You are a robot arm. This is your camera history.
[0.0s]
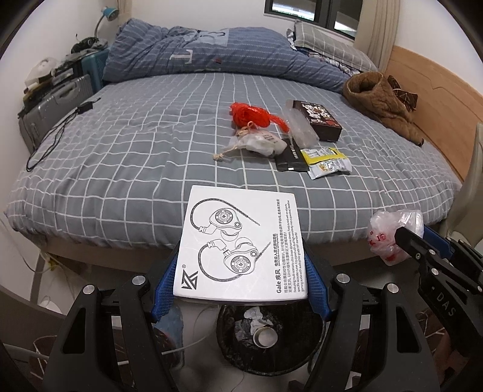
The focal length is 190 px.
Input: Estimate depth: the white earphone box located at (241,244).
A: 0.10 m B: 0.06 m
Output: A
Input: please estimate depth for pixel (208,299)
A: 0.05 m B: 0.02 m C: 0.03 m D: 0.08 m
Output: D
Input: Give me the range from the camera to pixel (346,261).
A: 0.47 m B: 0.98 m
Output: A
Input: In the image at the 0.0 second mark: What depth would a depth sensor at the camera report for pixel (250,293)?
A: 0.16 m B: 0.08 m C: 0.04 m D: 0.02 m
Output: B
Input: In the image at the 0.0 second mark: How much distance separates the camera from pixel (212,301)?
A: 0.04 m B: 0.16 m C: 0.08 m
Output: C
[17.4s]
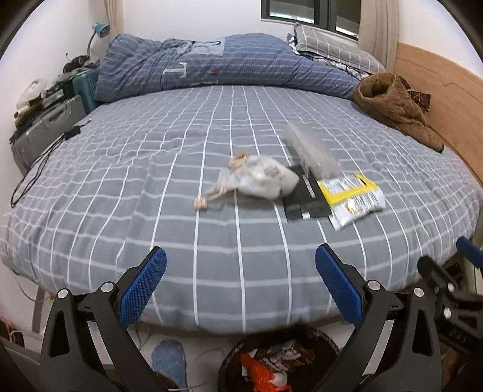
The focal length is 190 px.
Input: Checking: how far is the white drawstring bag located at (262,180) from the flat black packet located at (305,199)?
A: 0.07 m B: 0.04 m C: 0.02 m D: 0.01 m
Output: A
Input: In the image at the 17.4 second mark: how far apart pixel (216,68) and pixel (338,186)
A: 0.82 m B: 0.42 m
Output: A
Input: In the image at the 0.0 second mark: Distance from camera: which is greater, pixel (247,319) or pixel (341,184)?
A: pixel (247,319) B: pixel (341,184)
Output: A
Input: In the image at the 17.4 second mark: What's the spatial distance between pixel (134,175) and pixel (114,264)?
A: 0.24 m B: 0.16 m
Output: B
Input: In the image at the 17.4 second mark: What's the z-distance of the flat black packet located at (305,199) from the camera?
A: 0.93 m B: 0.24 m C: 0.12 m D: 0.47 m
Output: B
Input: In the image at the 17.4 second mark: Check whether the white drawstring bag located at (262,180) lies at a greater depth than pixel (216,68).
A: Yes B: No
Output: B
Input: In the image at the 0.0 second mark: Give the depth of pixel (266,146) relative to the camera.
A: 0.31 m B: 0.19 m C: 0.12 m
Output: A
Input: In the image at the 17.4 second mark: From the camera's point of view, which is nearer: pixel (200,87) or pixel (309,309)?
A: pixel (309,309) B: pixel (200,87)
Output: A
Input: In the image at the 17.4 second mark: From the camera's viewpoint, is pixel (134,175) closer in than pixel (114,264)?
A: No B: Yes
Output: A
